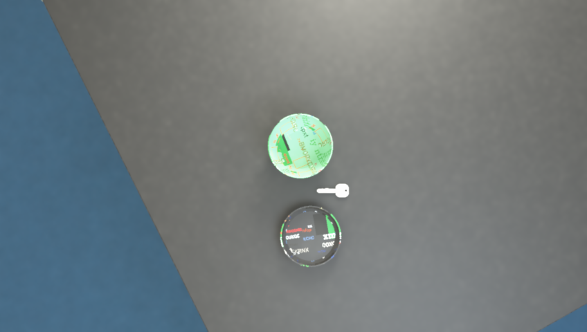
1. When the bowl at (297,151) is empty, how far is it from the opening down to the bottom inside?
49 mm
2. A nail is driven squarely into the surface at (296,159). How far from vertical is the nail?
0°
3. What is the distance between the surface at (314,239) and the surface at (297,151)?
158 mm
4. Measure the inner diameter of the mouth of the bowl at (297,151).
106 mm
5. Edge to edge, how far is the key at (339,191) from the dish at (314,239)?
28 mm
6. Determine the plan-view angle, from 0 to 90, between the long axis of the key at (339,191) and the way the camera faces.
87°
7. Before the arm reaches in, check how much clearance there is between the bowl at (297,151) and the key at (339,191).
34 mm
